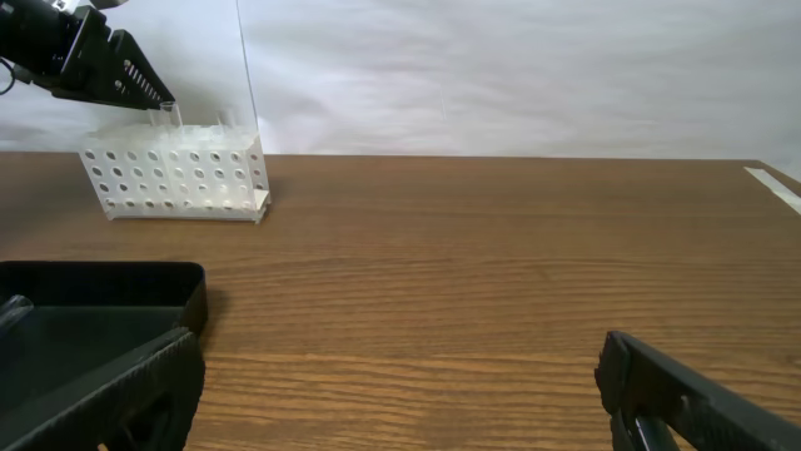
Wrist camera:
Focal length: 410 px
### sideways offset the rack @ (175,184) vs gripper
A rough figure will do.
Left: 27 cm.

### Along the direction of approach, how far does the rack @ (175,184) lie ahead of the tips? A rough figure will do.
~32 cm.

